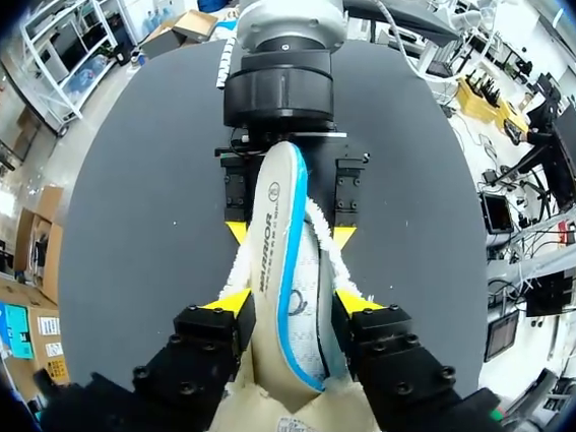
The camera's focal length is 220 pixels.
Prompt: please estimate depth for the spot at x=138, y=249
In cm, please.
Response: The camera is separated from the spot at x=138, y=249 by 21.5 cm.

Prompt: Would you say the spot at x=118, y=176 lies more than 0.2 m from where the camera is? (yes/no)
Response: yes

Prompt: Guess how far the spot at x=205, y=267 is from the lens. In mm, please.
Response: The distance from the camera to the spot at x=205, y=267 is 208 mm.

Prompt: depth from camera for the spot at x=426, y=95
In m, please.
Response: From the lens, the spot at x=426, y=95 is about 0.295 m away.

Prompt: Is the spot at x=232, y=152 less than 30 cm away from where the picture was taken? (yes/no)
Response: yes

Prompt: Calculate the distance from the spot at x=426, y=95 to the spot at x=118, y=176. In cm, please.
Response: The distance separating the spot at x=426, y=95 and the spot at x=118, y=176 is roughly 54.8 cm.

